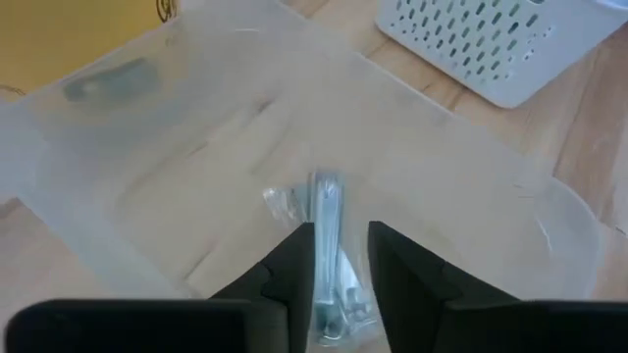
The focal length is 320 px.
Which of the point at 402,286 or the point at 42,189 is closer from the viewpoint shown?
the point at 402,286

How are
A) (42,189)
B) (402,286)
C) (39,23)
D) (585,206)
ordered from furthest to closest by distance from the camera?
1. (585,206)
2. (42,189)
3. (39,23)
4. (402,286)

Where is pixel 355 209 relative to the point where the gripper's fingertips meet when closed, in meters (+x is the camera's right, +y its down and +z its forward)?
(0.011, -0.003, 0.063)

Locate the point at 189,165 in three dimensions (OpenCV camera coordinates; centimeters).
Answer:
(-6.8, -0.8, 17.1)

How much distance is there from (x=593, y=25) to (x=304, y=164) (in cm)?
16.4

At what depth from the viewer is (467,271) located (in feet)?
0.54

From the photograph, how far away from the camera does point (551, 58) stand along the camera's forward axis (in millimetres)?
182

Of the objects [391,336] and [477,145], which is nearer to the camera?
[391,336]

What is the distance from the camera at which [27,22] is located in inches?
4.57

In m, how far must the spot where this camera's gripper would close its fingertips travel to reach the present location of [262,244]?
0.06

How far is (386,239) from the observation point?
0.09m

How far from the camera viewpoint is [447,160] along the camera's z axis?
198 mm

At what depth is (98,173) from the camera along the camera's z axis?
161 millimetres

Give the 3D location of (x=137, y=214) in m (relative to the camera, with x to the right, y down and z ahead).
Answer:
(-0.087, 0.017, 0.155)

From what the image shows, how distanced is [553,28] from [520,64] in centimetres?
2.6

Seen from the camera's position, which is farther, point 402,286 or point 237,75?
point 237,75

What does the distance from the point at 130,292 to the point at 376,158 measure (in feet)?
0.47

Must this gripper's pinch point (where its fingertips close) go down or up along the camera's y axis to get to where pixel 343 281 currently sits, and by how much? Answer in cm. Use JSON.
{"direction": "down", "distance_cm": 3.0}

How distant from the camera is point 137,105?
0.18 meters

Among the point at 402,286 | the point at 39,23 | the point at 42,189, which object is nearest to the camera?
the point at 402,286

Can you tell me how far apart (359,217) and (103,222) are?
4.98 inches

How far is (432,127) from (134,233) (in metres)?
0.18

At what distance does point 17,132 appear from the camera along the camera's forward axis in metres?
0.16

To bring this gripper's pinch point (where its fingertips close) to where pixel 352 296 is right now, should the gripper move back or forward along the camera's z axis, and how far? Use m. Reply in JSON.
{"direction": "forward", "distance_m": 0.039}

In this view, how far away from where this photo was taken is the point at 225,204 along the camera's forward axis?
164 millimetres

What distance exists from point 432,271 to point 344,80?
172 mm

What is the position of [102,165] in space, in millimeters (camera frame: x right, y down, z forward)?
(-110, -7, 163)
